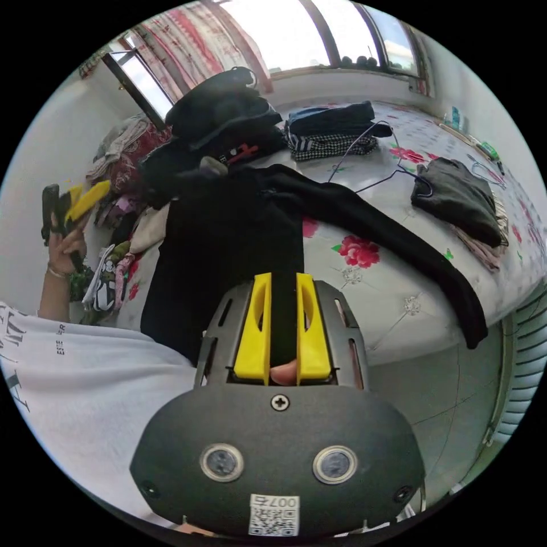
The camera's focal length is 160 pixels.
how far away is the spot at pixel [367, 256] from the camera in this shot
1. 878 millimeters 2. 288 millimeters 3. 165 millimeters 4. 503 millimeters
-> 2. 288 millimeters
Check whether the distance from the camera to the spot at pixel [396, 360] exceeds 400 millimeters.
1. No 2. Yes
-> 1. No
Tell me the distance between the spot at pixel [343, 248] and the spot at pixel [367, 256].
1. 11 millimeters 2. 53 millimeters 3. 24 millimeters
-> 2. 53 millimeters
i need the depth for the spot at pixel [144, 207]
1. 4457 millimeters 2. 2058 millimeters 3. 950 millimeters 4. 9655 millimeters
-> 3. 950 millimeters
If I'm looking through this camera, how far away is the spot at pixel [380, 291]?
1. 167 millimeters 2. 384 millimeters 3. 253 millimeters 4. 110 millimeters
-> 3. 253 millimeters
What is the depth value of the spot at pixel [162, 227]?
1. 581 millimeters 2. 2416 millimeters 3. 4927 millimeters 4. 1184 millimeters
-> 1. 581 millimeters
